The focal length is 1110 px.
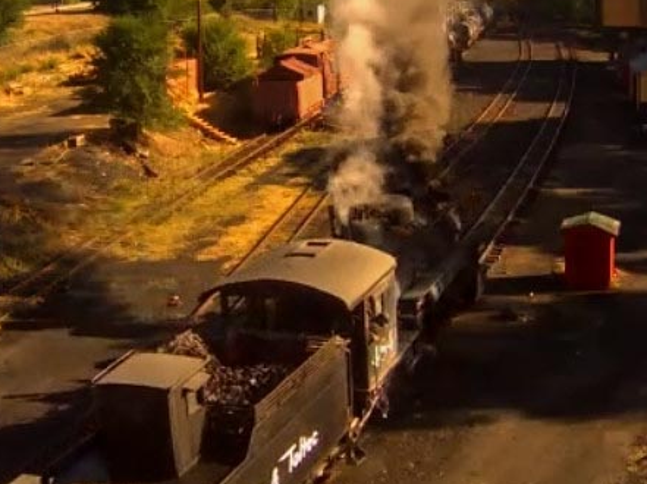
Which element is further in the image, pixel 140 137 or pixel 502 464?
pixel 140 137

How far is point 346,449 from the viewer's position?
1511 cm

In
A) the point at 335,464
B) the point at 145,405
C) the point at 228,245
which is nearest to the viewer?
the point at 145,405

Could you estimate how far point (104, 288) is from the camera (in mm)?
24003

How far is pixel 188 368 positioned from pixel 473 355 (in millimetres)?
8619

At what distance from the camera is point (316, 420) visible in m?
13.1

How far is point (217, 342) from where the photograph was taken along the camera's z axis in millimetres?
14019

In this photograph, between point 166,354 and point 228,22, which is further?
point 228,22

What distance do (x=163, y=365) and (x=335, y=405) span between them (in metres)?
2.74

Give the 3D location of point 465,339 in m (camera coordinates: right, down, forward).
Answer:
(2.57, 1.77, 20.16)

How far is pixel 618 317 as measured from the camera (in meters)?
21.3

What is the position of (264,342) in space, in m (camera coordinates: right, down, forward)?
(-0.74, 1.26, 13.93)

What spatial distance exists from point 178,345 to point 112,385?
1.90 m

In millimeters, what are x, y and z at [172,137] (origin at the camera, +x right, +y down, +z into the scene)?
(-5673, -3935, 41585)

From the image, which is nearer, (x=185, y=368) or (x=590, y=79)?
(x=185, y=368)

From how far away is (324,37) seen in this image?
180ft

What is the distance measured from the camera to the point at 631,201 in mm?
31446

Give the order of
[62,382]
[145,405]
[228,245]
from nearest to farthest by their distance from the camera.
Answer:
[145,405], [62,382], [228,245]

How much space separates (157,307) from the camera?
22623 millimetres

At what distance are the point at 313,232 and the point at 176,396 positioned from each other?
54.2 feet

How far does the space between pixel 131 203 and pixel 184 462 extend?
22.0 metres

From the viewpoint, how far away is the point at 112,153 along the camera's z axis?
3720cm

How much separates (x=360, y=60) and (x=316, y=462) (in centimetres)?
1206
